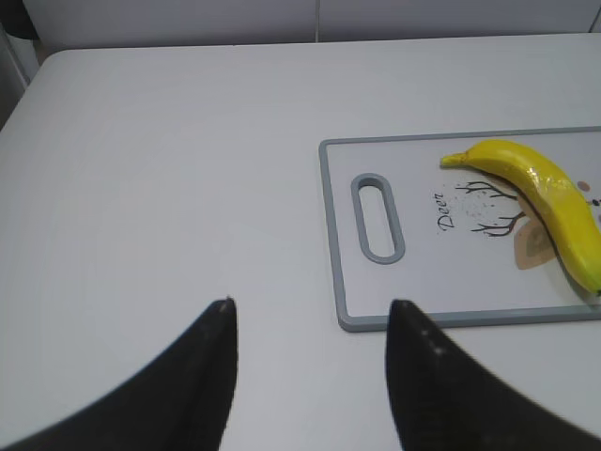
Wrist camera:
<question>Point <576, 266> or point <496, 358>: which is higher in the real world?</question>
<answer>The one that's higher is point <576, 266>.</answer>
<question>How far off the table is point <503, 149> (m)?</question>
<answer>Point <503, 149> is 0.032 m above the table.</answer>
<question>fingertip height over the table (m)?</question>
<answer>The fingertips are 0.236 m off the table.</answer>
